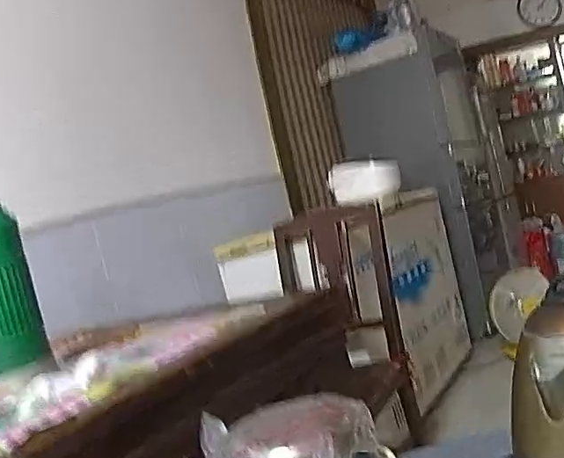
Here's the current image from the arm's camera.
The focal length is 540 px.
(1) Give me the depth of the spot at pixel 242,90.
Solution: Estimated at 2.57m.
(2) What is the depth separation between the spot at pixel 290,281 and the spot at pixel 490,385, the farther of the two?
Solution: 0.36m.
(3) Farther one, the spot at pixel 292,277 or the spot at pixel 340,348?
Solution: That would be the spot at pixel 292,277.
(4) The spot at pixel 224,141 vs the spot at pixel 437,147, which is nearer the lens?
Solution: The spot at pixel 224,141.
(5) How far is the spot at pixel 490,385 away from the spot at pixel 340,348?
Solution: The distance is about 1.51m.
